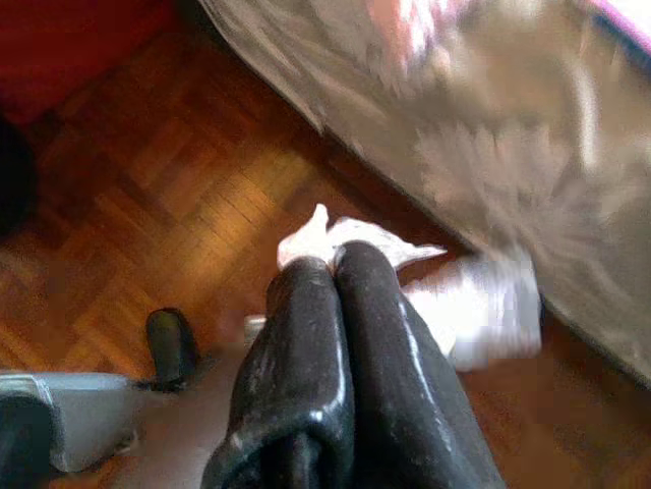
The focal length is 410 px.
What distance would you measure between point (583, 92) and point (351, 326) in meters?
0.230

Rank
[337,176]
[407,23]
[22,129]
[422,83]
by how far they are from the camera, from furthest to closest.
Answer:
[22,129] → [337,176] → [422,83] → [407,23]

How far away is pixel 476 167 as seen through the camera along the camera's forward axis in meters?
0.323

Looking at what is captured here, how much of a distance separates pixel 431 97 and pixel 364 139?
15.3cm

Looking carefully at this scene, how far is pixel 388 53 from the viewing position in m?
0.264

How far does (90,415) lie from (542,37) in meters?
0.438

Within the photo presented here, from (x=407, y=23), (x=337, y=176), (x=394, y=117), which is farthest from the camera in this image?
(x=337, y=176)

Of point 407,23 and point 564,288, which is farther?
point 564,288

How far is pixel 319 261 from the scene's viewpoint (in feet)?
0.288

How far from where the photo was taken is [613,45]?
0.208 metres

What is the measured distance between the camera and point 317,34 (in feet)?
1.038

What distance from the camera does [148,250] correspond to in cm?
66.8

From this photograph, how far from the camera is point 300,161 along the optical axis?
25.97 inches

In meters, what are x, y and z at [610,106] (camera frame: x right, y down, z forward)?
(0.158, -0.074, 0.219)

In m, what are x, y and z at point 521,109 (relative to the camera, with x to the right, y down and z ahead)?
(0.119, -0.078, 0.239)

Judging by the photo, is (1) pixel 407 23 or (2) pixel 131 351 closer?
(1) pixel 407 23

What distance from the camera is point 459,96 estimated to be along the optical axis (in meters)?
0.259

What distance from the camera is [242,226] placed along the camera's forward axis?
66.5 centimetres

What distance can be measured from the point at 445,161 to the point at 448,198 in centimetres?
6.7

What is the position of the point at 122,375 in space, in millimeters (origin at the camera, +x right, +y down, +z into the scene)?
(-323, 218, 664)

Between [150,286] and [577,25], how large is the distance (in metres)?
0.643

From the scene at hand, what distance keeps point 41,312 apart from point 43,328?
0.027 metres

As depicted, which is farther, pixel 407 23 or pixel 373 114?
pixel 373 114
